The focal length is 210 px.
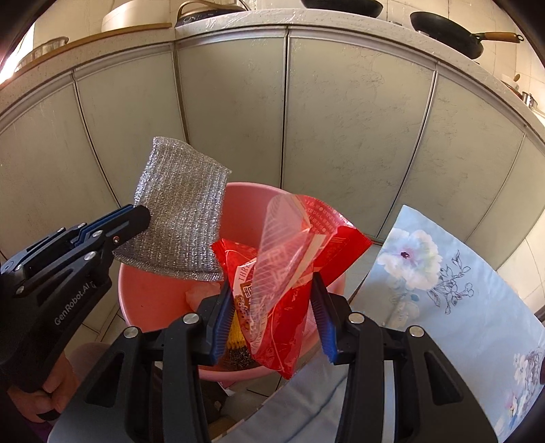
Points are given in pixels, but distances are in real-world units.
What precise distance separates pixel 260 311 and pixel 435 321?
18.2 centimetres

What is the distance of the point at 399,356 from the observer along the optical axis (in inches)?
2.24

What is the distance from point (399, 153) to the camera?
50.1 cm

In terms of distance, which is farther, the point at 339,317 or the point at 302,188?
the point at 302,188

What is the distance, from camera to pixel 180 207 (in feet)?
0.513

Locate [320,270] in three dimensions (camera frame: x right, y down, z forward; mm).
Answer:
(25, 24, 109)

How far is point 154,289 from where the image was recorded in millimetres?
214

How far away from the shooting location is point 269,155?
663mm

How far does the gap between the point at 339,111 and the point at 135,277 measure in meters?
0.573

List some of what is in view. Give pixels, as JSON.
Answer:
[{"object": "pale blue flowered cloth", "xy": [453, 299]}]

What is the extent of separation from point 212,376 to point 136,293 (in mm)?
118

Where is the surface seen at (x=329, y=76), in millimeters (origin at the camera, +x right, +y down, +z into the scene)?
(145, -380, 426)

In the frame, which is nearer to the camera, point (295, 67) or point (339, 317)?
point (339, 317)

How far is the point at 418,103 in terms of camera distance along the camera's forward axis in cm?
37.9

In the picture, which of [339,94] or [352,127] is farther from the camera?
[352,127]

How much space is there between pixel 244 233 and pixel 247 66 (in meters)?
0.487

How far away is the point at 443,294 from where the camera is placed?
15.7cm

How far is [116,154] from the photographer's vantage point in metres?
0.434
